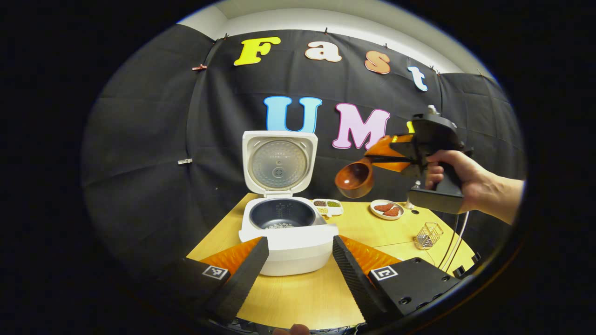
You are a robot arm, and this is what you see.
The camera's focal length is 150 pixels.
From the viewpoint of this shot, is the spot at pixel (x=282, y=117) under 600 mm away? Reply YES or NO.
NO
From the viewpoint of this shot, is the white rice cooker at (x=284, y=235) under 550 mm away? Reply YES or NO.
YES
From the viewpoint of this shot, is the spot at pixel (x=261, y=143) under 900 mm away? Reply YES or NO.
YES
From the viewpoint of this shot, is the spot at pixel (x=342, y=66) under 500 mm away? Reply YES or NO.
NO
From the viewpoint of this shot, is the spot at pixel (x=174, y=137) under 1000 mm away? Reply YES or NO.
YES
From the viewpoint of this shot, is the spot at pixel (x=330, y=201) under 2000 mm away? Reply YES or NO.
YES
